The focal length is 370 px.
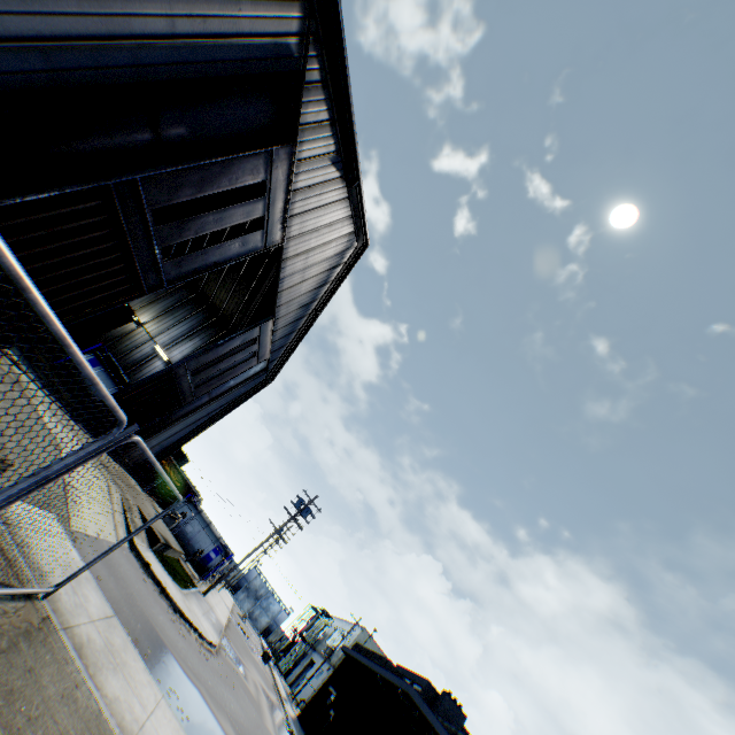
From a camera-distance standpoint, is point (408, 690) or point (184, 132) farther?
point (408, 690)

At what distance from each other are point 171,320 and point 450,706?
118 feet

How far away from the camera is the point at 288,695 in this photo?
3747cm

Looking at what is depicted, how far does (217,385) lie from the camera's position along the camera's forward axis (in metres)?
23.0

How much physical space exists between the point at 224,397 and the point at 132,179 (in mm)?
17526

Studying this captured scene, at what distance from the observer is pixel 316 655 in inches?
1941

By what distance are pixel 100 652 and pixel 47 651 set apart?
1.67m

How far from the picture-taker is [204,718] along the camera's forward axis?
959cm

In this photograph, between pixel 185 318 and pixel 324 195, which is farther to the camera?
pixel 185 318

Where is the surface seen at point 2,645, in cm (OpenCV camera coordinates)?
(-403, 308, 406)

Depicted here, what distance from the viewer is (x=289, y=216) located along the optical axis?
1587 centimetres

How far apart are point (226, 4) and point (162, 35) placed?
1.73 m

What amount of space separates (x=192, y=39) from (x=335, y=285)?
1544 centimetres

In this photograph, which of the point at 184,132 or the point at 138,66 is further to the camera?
the point at 184,132

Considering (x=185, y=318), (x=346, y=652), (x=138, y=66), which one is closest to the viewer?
(x=138, y=66)

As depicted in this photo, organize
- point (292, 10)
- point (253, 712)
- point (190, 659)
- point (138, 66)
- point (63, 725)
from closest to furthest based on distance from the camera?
point (63, 725)
point (138, 66)
point (292, 10)
point (190, 659)
point (253, 712)

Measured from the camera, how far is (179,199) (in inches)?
452

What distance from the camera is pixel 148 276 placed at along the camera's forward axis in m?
12.9

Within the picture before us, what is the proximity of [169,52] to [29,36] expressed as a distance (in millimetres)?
2659

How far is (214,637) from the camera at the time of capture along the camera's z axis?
17.5 meters

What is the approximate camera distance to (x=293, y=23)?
32.8ft

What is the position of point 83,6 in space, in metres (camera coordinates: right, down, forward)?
(-5.51, -7.00, 7.12)

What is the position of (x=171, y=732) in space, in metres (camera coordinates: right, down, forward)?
(-3.52, 6.56, 6.61)
